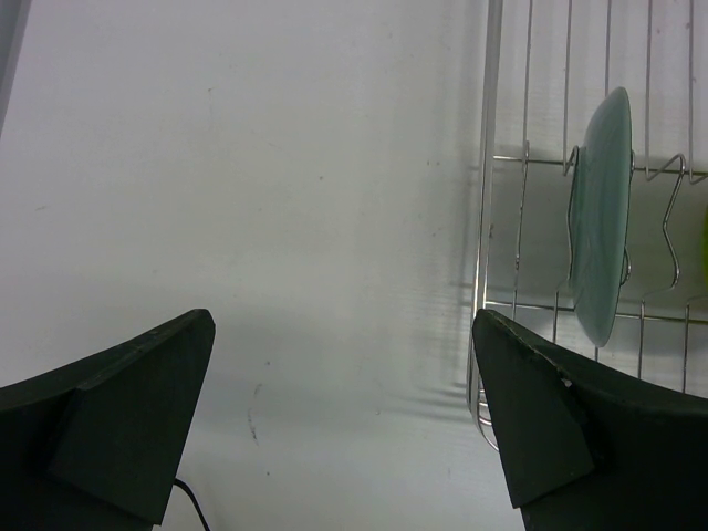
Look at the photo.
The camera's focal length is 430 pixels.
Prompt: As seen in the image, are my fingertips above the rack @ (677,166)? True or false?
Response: false

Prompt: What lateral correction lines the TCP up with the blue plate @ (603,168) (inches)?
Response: 4.8 to the right

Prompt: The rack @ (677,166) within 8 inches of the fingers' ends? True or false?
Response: false

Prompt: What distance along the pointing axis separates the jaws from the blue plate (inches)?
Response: 3.3

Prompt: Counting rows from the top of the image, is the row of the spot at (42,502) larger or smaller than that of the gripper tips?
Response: larger

